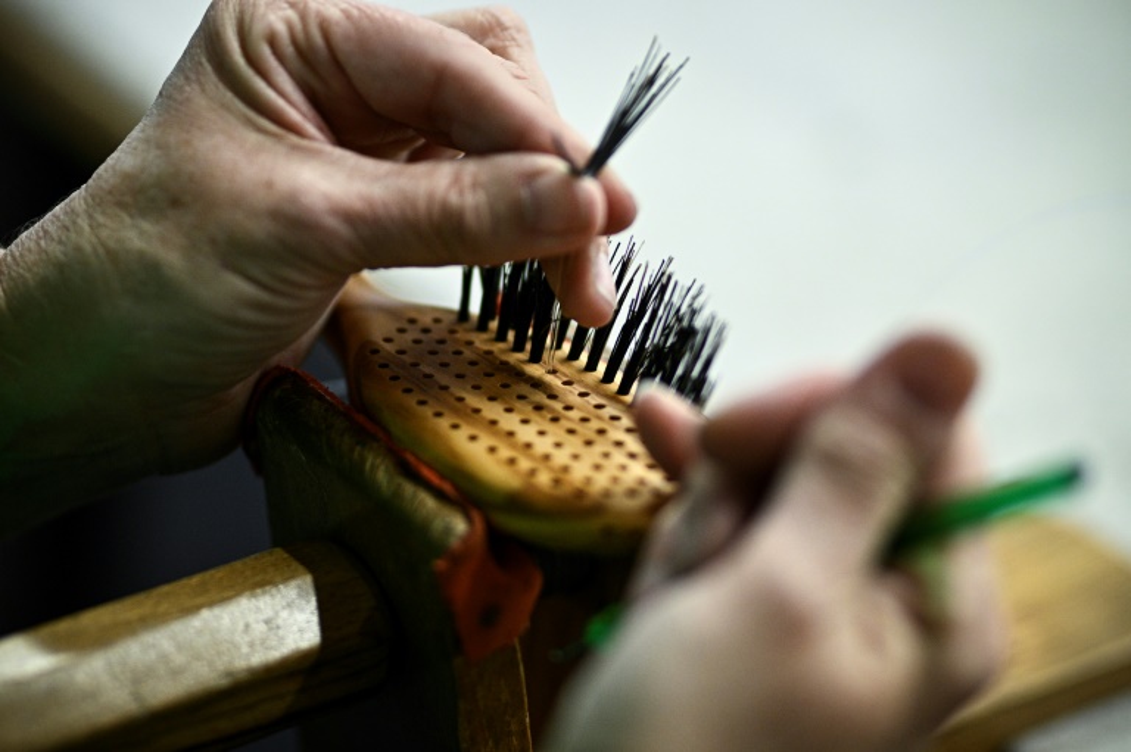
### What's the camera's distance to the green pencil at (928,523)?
~36.2 cm

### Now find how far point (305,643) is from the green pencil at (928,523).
~20.2 cm

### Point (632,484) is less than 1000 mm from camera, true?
Yes

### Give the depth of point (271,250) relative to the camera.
~54.2 cm

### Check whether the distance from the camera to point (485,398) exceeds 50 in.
No

